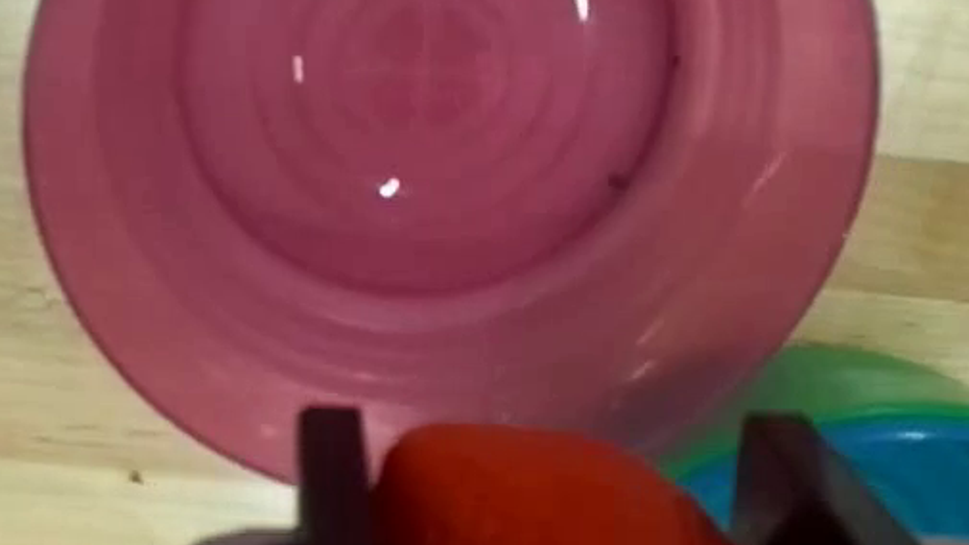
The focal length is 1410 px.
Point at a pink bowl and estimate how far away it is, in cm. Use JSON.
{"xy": [455, 56], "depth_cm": 23.8}
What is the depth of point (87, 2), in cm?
20.7
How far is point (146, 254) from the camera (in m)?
0.224
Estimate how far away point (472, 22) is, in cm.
23.5
